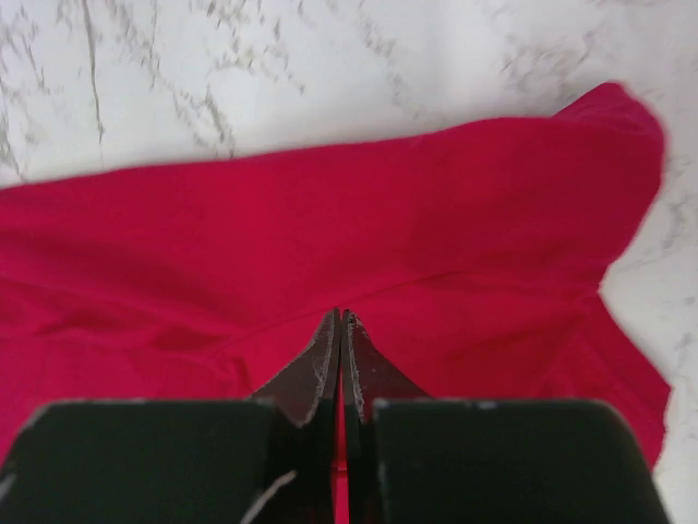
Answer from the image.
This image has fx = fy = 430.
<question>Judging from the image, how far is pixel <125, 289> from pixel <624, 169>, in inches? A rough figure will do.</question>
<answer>approximately 10 inches</answer>
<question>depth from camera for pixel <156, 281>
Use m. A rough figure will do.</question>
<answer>approximately 0.25 meters</answer>
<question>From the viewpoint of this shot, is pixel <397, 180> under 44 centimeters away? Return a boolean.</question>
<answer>true</answer>
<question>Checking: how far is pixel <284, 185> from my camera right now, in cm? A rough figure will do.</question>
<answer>approximately 22 centimeters</answer>
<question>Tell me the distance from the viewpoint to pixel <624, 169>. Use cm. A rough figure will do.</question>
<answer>approximately 18 centimeters</answer>
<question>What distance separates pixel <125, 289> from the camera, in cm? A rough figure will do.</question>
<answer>approximately 25 centimeters</answer>
